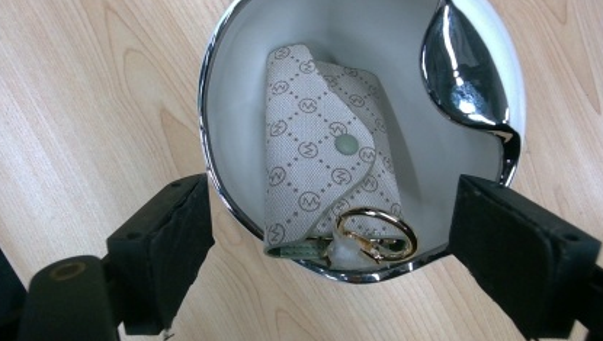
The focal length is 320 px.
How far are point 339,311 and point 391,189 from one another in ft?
0.412

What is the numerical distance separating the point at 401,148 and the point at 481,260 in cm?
8.3

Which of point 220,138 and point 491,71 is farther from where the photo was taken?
point 220,138

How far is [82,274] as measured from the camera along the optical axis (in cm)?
6.1

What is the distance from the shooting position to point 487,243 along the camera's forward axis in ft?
0.259

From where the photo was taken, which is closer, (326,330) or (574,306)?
(574,306)

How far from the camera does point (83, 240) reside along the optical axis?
0.657 ft

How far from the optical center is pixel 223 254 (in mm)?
210

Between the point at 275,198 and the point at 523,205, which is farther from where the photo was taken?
the point at 275,198

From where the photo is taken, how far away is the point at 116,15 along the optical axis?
19.5 cm

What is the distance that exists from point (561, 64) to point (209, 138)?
9.88 inches

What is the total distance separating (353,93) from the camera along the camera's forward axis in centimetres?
15.9

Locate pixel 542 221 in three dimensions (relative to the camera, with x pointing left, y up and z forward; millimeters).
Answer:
(-52, -11, 67)

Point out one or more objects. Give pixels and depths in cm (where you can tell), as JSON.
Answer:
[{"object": "gold ring clasp", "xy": [377, 232]}, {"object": "chrome-rimmed bowl", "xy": [214, 106], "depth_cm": 13.8}, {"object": "beige patterned pouch", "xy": [323, 155], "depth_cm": 13.3}]

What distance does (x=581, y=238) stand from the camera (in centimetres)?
6.0

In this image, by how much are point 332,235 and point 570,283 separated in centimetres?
7.2

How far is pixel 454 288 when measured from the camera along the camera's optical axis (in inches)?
8.97

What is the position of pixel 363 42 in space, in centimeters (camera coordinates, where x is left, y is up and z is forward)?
(-3.2, 6.6, 16.2)
